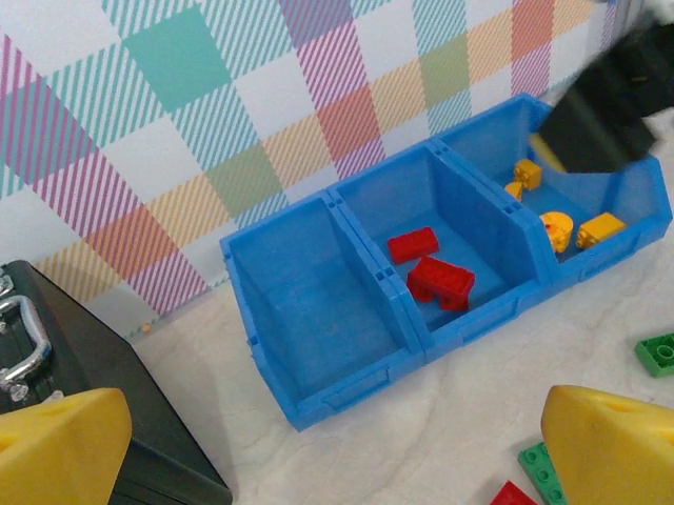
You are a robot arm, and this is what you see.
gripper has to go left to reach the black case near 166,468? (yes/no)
yes
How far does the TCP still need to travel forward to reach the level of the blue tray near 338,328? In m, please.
0.360 metres
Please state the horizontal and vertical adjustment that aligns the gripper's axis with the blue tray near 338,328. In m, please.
0.010 metres to the right; 0.242 metres down
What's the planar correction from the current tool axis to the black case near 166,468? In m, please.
0.130 metres to the left; 0.221 metres down
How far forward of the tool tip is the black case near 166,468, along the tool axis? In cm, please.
14.8 centimetres
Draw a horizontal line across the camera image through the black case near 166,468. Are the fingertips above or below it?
above
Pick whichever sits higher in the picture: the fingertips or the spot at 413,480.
the fingertips
